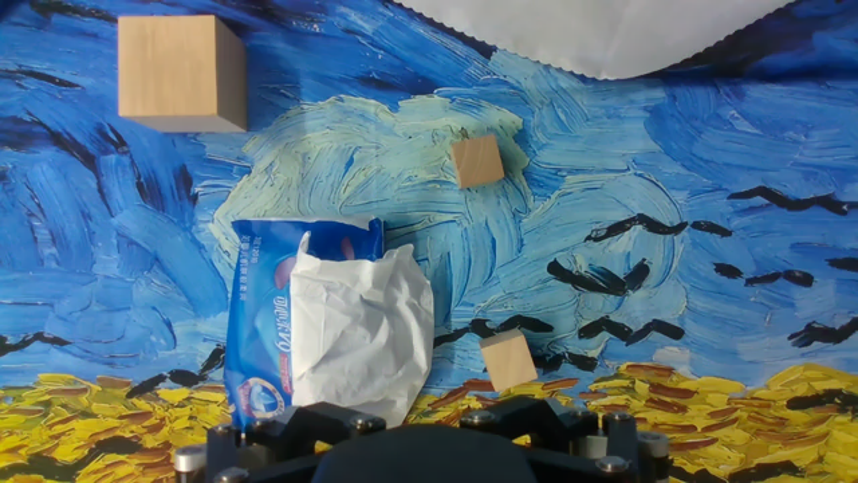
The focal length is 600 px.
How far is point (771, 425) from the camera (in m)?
0.42
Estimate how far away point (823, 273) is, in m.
0.42
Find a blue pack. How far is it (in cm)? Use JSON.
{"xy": [343, 240], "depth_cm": 37.8}
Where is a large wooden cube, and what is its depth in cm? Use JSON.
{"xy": [182, 71], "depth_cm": 35.7}
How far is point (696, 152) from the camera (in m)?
0.42
